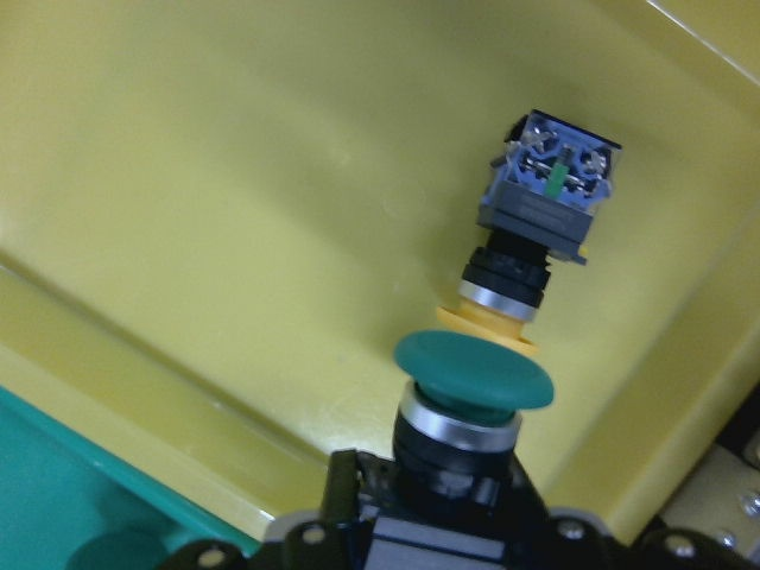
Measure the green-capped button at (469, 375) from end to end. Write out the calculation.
Actual size: about 3.9 cm
Endpoints: (398, 343), (537, 406)
Size in pixels = sqrt((537 - 398)^2 + (406 - 343)^2) = 153 px
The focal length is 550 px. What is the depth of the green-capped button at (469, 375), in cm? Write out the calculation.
Distance = focal length * actual size / size in pixels = 550 * 3.9 / 153 = 14.0 cm
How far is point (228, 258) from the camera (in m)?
0.214
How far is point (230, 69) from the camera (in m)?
0.203
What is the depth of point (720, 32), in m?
0.194
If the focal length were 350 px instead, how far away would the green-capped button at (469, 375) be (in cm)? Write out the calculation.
Distance = focal length * actual size / size in pixels = 350 * 3.9 / 153 = 8.9 cm
